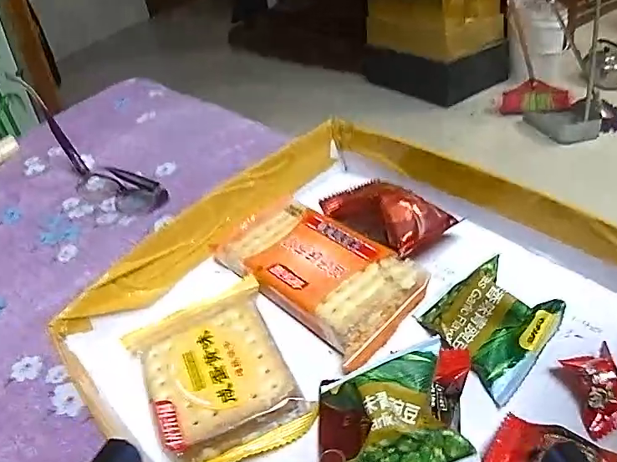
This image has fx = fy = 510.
Would the maroon foil packet at x=387, y=216 turn out too wide for fingers spreading to 8 centimeters?
Options: No | Yes
No

To reach the maroon foil packet at x=387, y=216, which is stationary, would the green pea packet at x=400, y=434 move closer to the camera or farther from the camera?
Options: farther | closer
farther

Which direction in the image, down or up, should the maroon foil packet at x=387, y=216 be moved toward the green pea packet at x=400, y=434?
Options: down | up
down

